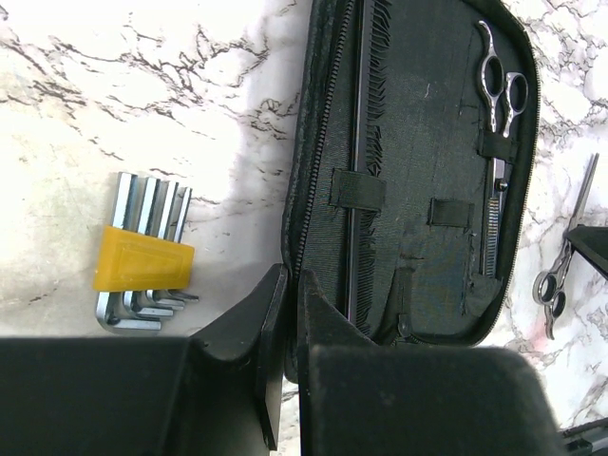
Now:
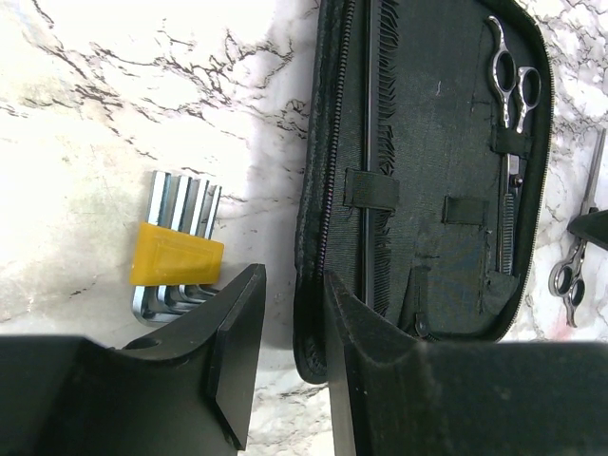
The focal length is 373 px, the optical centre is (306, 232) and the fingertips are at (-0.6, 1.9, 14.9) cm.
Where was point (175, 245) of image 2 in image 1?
[142, 249]
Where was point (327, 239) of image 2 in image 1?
[307, 240]
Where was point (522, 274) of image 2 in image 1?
[504, 277]
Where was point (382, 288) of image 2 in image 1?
[365, 288]
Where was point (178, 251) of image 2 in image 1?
[145, 255]
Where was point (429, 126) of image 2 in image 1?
[417, 128]
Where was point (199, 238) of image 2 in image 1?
[168, 242]
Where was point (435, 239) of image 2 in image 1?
[420, 241]
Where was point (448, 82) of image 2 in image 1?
[437, 84]
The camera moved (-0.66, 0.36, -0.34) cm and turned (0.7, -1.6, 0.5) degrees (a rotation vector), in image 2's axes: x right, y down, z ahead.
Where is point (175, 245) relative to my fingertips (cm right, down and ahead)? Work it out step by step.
In image 1: (142, 249)
Lens distortion: small
With the camera's turn undone = (142, 249) rotated by (-0.7, 1.6, -0.5) degrees = (154, 255)
Parallax in x = 154 - 175 = -21 px
Pixels from centre = 154 - 306 = -152 px
Depth = (focal length × move right - pixels from centre × move ahead) / parallax = (373 × (-0.66) - (-152) × (-0.34)) / (-21) = (-246.18 - 51.68) / (-21) = -297.86 / (-21) = 14.2 cm
Right of the camera = (x - centre x) × depth / focal length = (175 - 306) × 14.2 / 373 = -5.0 cm
Down from the camera = (y - centre y) × depth / focal length = (245 - 232) × 14.2 / 373 = 0.5 cm
From the fingertips = (right, down, depth) - fingertips = (-5.0, 0.5, 14.2) - (-0.6, 1.9, 14.9) = (-4.4, -1.4, -0.7) cm
Between the fingers? maybe
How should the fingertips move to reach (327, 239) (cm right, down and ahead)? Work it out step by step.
In image 1: (307, 240)
Lens distortion: small
With the camera's turn undone = (307, 240) rotated by (-0.7, 1.6, -0.5) degrees = (318, 245)
Parallax in x = 318 - 327 = -9 px, too small to triangulate
Depth ≈ 15.7 cm
Right of the camera = (x - centre x) × depth / focal length = (327 - 306) × 15.7 / 373 = 0.9 cm
Down from the camera = (y - centre y) × depth / focal length = (239 - 232) × 15.7 / 373 = 0.3 cm
From the fingertips = (right, down, depth) - fingertips = (0.9, 0.3, 15.7) - (-0.6, 1.9, 14.9) = (1.5, -1.6, 0.8) cm
Between the fingers? no
